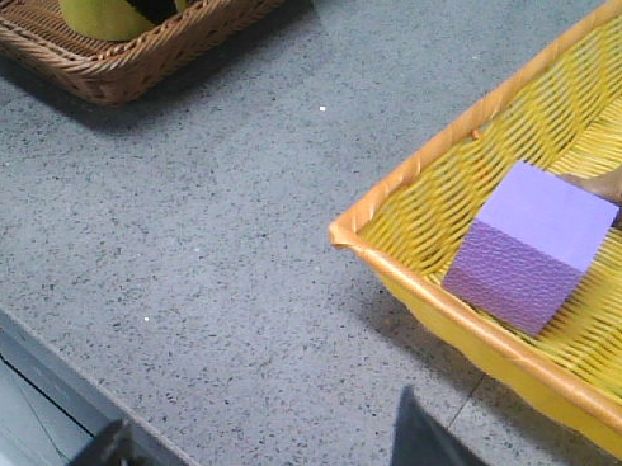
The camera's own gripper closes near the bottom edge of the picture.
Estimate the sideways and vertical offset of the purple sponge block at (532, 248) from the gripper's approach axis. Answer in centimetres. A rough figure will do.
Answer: right: 13, down: 2
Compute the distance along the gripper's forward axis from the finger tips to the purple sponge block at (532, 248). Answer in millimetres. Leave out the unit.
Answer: 207
